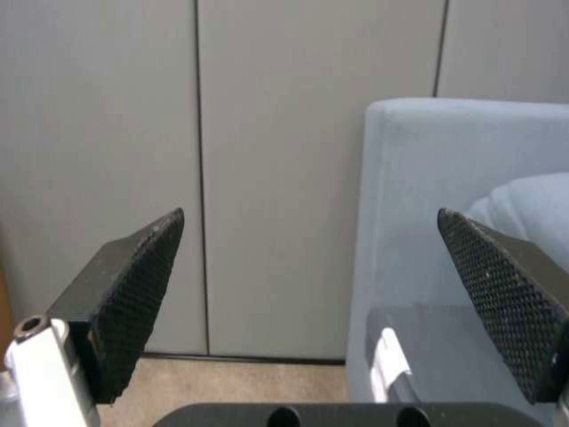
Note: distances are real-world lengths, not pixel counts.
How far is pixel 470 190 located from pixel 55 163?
0.982m

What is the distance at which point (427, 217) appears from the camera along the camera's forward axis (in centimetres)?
56.7

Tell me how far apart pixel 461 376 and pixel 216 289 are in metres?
0.629

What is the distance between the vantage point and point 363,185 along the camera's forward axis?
2.266 ft

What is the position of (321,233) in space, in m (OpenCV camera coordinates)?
(0.095, 0.041, 0.784)

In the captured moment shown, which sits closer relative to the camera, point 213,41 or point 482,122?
point 482,122

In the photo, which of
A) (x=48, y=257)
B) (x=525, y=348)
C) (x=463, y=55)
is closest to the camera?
(x=525, y=348)

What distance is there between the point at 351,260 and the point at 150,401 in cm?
60.7

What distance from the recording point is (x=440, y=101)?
550mm

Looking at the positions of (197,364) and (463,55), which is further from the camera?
(197,364)

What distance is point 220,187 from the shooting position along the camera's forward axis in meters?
0.759

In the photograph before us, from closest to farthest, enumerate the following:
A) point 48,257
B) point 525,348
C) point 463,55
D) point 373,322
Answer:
point 525,348
point 373,322
point 463,55
point 48,257

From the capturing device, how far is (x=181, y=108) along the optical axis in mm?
712

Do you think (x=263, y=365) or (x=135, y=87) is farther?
(x=263, y=365)

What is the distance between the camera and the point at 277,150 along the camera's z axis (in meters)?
0.731

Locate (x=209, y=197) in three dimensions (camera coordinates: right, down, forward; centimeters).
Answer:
(-20.3, -3.2, 76.6)

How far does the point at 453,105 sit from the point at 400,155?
0.397ft

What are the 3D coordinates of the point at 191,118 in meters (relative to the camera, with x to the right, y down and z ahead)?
(-0.235, -0.177, 0.718)

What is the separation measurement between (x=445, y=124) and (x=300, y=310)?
0.523 metres

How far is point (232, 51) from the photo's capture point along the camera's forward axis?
677mm

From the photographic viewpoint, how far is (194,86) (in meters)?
0.700

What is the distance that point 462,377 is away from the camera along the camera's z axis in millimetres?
375

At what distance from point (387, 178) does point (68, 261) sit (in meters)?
0.870
